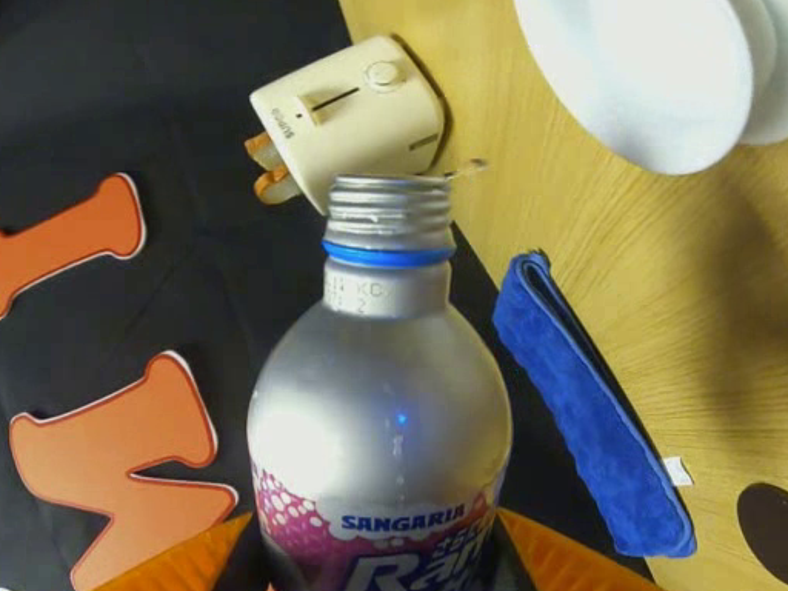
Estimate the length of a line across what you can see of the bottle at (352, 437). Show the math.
True span: about 5.3 cm
Opposite edges: (248, 437), (510, 437)
Span in pixels = 510 - 248 = 262 px
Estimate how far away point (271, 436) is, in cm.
9.3
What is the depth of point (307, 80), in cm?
37.8
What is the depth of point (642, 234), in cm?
22.5
